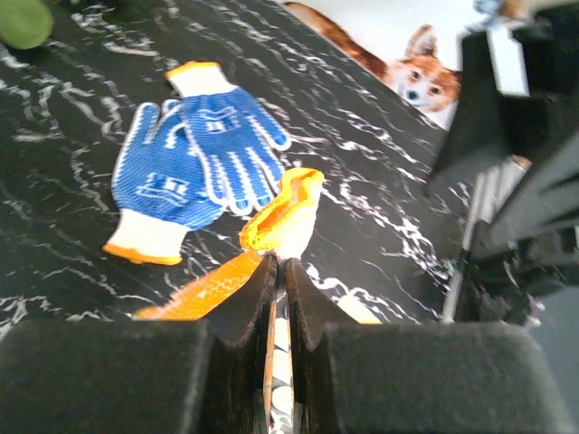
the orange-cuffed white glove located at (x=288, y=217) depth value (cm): 14.1
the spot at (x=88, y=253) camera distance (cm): 35.4
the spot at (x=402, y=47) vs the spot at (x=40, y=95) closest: spot at (x=40, y=95)
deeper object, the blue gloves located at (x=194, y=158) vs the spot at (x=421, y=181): spot at (x=421, y=181)
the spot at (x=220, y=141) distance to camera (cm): 45.3
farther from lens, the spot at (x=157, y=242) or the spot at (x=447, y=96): spot at (x=447, y=96)
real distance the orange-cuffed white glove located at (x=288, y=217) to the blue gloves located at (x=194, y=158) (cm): 30.7
